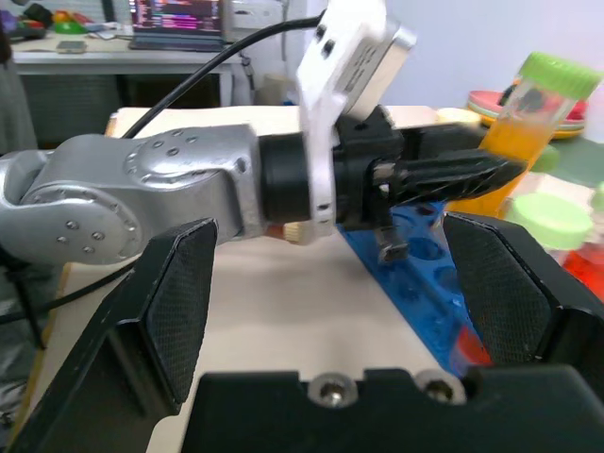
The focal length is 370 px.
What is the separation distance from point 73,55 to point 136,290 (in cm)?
124.9

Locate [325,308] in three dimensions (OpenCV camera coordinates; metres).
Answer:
(0.019, 0.057, 0.261)

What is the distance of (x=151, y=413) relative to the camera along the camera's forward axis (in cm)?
6.9

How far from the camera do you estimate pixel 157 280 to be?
0.225 feet

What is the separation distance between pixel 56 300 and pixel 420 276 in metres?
0.239

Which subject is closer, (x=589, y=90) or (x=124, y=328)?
(x=124, y=328)

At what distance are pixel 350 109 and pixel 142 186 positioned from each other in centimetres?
9.8

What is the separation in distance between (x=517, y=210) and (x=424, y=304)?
92 millimetres

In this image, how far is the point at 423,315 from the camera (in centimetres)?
23.7

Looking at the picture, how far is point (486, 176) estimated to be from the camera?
0.186 metres

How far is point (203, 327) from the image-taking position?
0.089 metres

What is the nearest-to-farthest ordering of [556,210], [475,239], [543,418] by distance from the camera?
[543,418]
[475,239]
[556,210]

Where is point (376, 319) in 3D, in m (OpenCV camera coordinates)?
(0.053, 0.064, 0.256)

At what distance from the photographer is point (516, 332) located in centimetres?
7.3

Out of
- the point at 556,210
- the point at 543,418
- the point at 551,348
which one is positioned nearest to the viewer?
the point at 543,418

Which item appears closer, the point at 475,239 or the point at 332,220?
the point at 475,239

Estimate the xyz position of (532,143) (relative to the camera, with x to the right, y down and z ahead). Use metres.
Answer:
(0.122, -0.043, 0.194)

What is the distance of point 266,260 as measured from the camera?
29.9 centimetres

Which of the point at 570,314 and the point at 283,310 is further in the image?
the point at 283,310

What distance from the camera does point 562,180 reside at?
0.480 meters

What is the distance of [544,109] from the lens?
0.185m

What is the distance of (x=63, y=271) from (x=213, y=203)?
0.177m

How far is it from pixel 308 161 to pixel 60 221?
0.114 m
